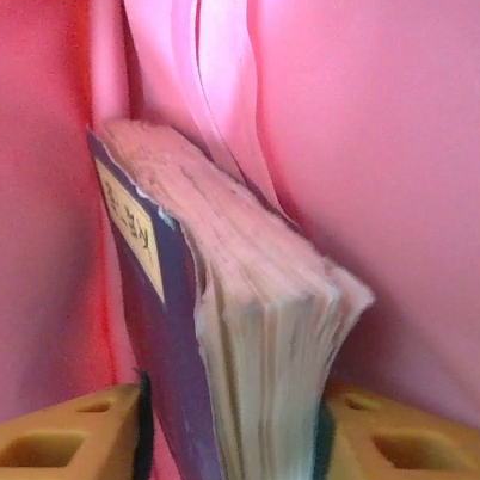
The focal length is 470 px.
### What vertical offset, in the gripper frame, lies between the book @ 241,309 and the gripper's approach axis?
up 1.4in

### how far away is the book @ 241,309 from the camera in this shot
roughly 2.4in

